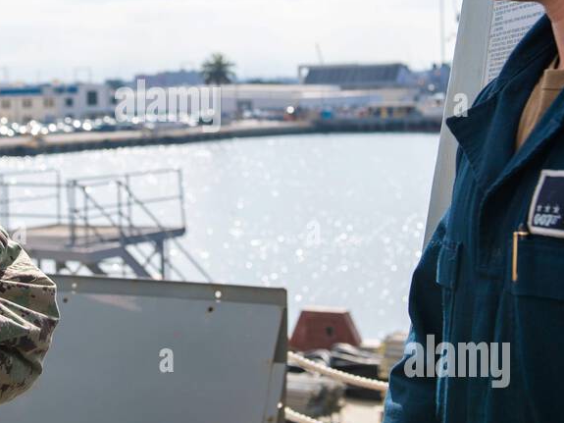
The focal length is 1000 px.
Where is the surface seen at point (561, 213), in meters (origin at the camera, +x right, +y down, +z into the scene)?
(0.43, 0.00, 1.63)

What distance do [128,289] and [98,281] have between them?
18cm

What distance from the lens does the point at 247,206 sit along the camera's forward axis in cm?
7781

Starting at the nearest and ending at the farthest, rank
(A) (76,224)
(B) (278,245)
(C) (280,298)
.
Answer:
(C) (280,298) < (A) (76,224) < (B) (278,245)

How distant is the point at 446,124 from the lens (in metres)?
2.52

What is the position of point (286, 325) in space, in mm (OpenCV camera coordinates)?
(15, 462, 4134)

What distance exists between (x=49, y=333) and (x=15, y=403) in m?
2.14

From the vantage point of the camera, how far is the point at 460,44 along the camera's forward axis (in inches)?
135

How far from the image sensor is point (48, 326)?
7.59ft

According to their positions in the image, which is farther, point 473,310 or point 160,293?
point 160,293

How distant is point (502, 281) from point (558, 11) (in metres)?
0.48

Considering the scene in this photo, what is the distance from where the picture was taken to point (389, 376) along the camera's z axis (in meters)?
2.14

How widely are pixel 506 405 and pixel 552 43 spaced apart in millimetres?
698

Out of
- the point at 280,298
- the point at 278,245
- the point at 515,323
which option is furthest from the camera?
the point at 278,245

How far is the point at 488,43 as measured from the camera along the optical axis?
3.18 metres

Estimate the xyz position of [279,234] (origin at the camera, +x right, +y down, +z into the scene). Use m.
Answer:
(-0.25, 1.46, 65.92)

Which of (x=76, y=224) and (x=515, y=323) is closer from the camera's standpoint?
(x=515, y=323)

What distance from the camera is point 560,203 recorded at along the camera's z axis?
164cm

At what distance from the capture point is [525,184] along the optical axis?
1735 millimetres

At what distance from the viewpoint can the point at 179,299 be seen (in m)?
4.18

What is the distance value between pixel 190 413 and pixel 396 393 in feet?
7.08

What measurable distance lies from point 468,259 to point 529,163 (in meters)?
0.22
